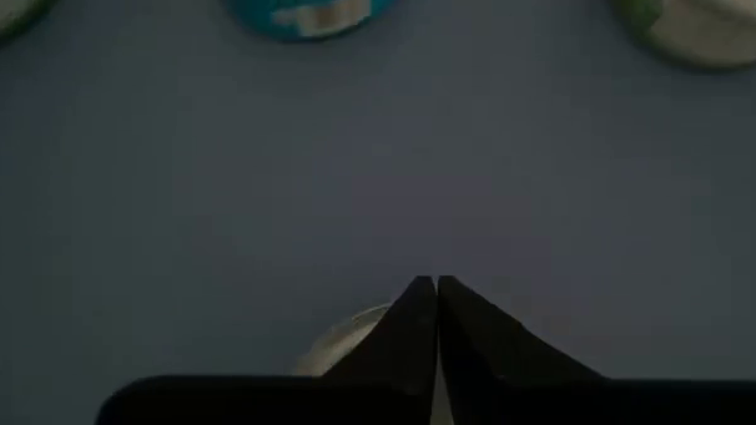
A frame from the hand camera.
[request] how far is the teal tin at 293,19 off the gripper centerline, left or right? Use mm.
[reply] Looks like 51 mm left.
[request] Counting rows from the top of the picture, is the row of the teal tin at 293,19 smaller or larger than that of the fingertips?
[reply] The row number is smaller for the teal tin at 293,19.
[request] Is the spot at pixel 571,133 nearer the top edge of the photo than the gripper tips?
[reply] Yes.
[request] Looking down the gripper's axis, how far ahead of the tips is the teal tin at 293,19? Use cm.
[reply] About 8.3 cm.
